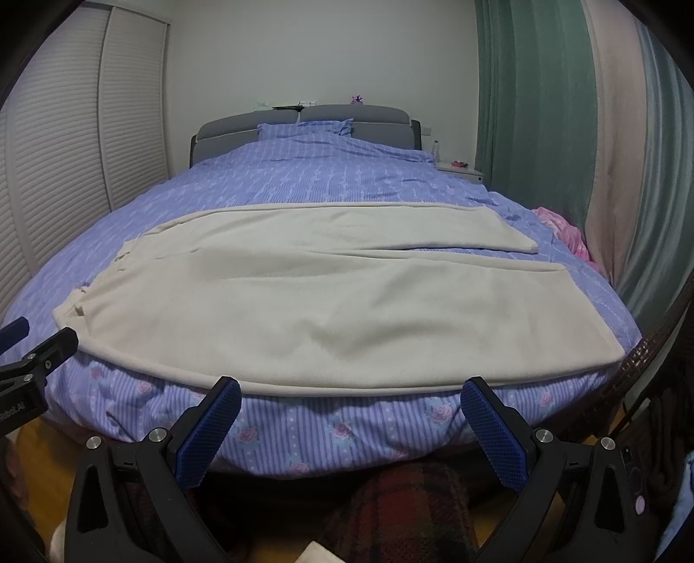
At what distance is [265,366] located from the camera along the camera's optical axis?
0.854ft

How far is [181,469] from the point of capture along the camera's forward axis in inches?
2.14

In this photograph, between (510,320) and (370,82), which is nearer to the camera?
(510,320)

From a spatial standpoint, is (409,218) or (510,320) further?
(409,218)

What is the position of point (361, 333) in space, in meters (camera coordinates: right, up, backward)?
(0.013, -0.039, -0.285)

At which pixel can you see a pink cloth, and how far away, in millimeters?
[564,231], 923 millimeters

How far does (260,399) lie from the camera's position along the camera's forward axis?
246 mm

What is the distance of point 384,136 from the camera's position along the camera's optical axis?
1.746m

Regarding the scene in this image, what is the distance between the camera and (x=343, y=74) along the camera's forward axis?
1691mm

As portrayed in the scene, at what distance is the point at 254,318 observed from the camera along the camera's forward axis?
1.010 ft

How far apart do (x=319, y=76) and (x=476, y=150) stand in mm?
1584

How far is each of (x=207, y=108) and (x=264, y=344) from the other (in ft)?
8.576

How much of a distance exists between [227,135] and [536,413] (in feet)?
7.794

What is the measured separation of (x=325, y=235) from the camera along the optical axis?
18.49 inches

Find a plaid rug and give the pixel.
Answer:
[408,511]

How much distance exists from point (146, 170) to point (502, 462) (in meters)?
2.705

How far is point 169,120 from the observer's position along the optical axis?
1.721m

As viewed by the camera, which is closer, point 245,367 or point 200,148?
point 245,367

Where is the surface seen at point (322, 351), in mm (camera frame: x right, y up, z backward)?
(-29, -56, -275)
